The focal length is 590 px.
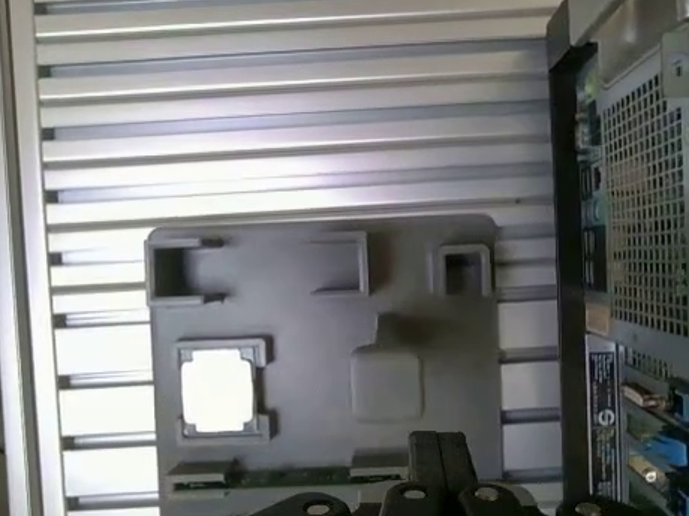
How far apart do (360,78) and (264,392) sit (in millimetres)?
204

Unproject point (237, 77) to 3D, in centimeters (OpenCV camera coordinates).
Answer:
(-6.6, -11.3, 37.6)

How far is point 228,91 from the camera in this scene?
376mm

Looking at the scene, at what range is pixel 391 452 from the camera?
36.2 cm

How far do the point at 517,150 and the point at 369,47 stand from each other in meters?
0.113

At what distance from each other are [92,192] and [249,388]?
16.0 centimetres

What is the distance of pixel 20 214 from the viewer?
0.392 m

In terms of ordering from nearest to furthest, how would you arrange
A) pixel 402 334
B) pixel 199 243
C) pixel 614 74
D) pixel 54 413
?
pixel 614 74, pixel 199 243, pixel 402 334, pixel 54 413

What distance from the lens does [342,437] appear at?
1.193 feet

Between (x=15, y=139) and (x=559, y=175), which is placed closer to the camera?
(x=559, y=175)

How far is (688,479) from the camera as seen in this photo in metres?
0.217

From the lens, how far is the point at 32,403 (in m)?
0.389

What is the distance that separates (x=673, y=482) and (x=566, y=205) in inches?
6.60

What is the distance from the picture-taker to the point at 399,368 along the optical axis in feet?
0.735

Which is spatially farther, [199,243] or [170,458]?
[170,458]

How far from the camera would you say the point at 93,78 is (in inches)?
15.12

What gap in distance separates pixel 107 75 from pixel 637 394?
368 mm

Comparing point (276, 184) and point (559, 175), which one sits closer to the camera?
point (559, 175)

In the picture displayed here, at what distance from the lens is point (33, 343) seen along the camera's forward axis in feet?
1.268

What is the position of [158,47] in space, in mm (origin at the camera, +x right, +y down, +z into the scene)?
(-116, -132, 380)

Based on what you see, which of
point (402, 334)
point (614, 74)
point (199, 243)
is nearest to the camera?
point (614, 74)

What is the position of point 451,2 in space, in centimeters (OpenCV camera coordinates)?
(6.7, -15.9, 36.4)

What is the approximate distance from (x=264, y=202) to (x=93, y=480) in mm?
208
